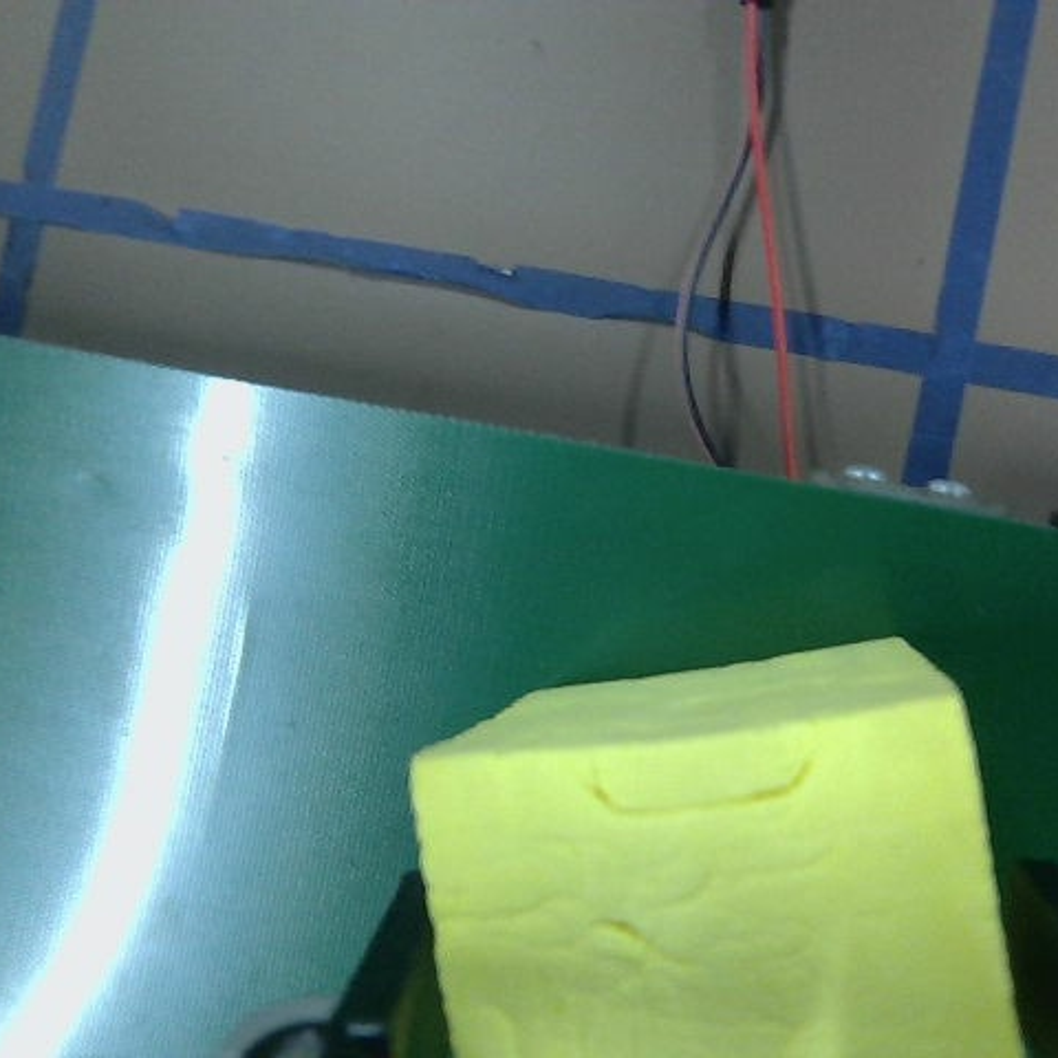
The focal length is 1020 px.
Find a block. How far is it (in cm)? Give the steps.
Position in the image: (713, 862)
Endpoints: (433, 926), (989, 842)
Span in the image = √((989 - 433)² + (926 - 842)²) = 562 px
Real span ≈ 7.3 cm
Depth = focal length · real span / span in the image = 1020 · 7.3 / 562 = 13.2 cm
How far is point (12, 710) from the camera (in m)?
0.18
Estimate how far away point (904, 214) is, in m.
0.24
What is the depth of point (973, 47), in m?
0.24
